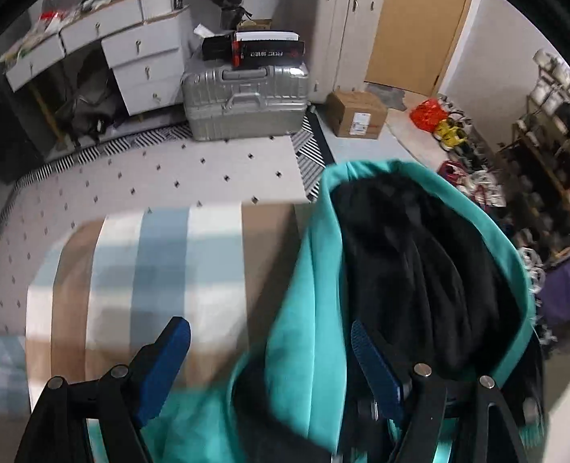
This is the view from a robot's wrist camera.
Query: Need depth of the surface at (x=274, y=52) from the camera. Report lengths in meters. Reply in plain English.
Result: Around 0.839m.
Query: How far into the scene is the surface at (x=289, y=45), counting from the camera in meters? Reply in plain English.
Result: I'd say 0.818m.
Query: Find the depth of the surface at (x=449, y=179). Report lengths in meters. Reply in plain English.
Result: I'd say 0.933m.
Query: If you measured from the camera, how much farther would the surface at (x=372, y=75) be than the surface at (x=220, y=56) in meters? Reply in plain English.
Result: The surface at (x=372, y=75) sits 0.649m further back.
Query: i need the depth for the surface at (x=270, y=67)
Report lengths in meters. Reply in plain English.
Result: Approximately 0.866m.
Query: At what distance from the camera does the surface at (x=138, y=304) appear in meters? Reply in plain English.
Result: Maybe 0.171m.
Query: What is the distance between the surface at (x=220, y=56) and the surface at (x=138, y=304), measured point to point in meters? Reply in plain English.
Result: approx 1.147m
